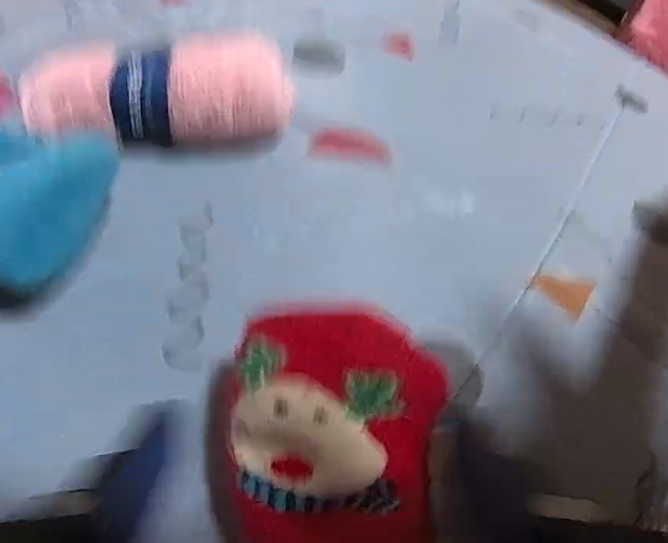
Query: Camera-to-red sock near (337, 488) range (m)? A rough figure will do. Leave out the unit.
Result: 0.11
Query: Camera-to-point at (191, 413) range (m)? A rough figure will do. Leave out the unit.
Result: 0.14
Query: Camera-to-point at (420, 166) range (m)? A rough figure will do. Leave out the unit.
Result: 0.22
